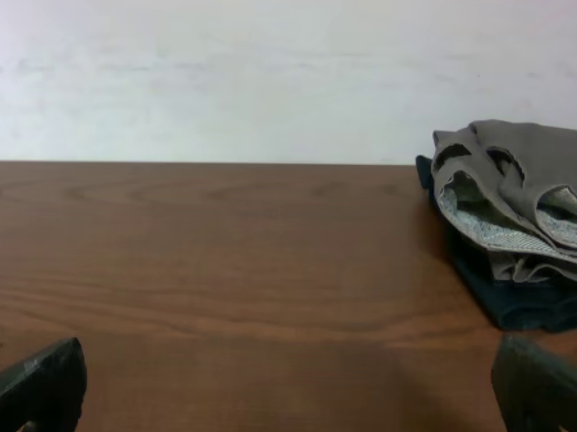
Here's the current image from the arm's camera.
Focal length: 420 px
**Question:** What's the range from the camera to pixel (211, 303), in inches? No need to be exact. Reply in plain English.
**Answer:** In this image, the depth of pixel (211, 303) is roughly 14 inches.

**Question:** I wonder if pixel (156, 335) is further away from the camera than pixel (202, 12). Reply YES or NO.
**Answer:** NO

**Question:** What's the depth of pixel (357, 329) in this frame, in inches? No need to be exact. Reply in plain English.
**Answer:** The camera depth at pixel (357, 329) is 13 inches.

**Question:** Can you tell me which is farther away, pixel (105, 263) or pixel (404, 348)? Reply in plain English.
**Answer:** Comparing pixel (404, 348) and pixel (105, 263), the more distant object is pixel (105, 263).

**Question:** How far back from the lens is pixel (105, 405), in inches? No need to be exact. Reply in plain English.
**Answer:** The distance between the camera and pixel (105, 405) comes out to 11 inches.

